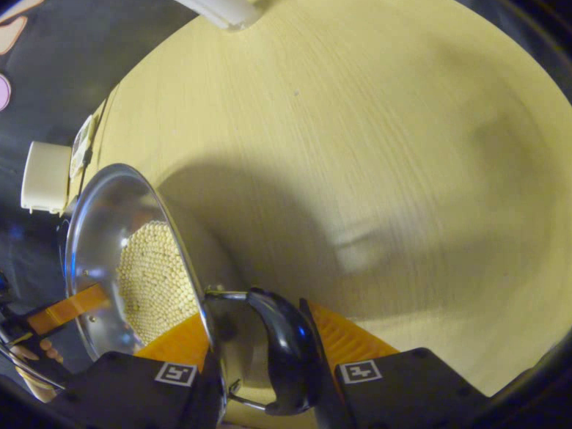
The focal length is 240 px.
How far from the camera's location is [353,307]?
0.502 feet

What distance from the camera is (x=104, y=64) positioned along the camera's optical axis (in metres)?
0.29

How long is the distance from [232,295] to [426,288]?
4.93 inches

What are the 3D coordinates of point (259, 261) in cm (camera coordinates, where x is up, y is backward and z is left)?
(-4.3, -18.7, 2.1)

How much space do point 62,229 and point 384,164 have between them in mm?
580

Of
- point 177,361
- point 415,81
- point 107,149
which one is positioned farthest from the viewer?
point 107,149

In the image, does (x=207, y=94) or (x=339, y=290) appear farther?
(x=207, y=94)

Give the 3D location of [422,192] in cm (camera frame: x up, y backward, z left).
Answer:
(1.5, -13.8, -9.1)

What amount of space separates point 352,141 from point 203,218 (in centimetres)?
15.3

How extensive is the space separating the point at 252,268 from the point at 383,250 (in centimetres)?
10.4

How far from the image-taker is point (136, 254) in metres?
0.23

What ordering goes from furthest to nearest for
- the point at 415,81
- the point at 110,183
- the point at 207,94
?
the point at 207,94 → the point at 110,183 → the point at 415,81

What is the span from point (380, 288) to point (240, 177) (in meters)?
0.15

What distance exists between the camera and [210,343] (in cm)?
9.0

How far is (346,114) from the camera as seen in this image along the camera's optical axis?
160 millimetres

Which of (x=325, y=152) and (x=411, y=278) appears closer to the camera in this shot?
(x=411, y=278)

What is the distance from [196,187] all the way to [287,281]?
0.14 m

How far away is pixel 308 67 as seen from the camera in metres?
0.17

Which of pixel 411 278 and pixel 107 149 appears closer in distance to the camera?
pixel 411 278

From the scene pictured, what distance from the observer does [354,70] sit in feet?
0.51

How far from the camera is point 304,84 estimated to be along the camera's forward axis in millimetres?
175

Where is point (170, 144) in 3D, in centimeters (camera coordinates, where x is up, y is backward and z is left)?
(9.5, -24.6, 13.7)

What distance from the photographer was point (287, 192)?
18.0cm
